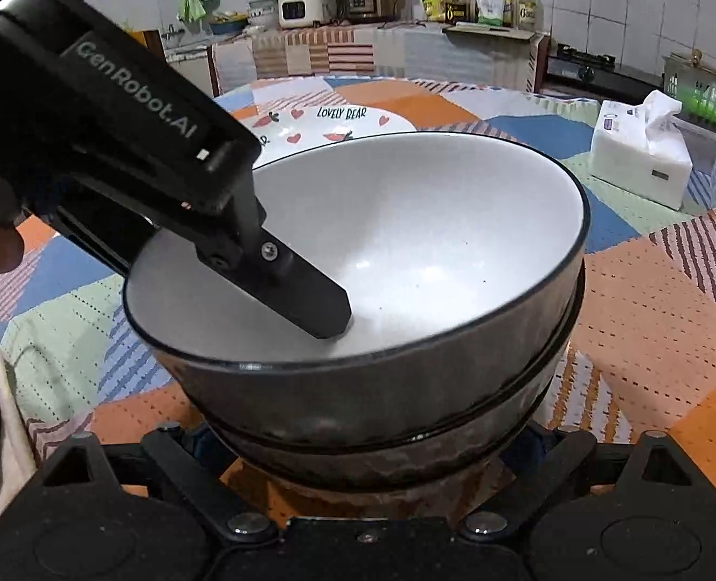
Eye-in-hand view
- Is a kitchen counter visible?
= yep
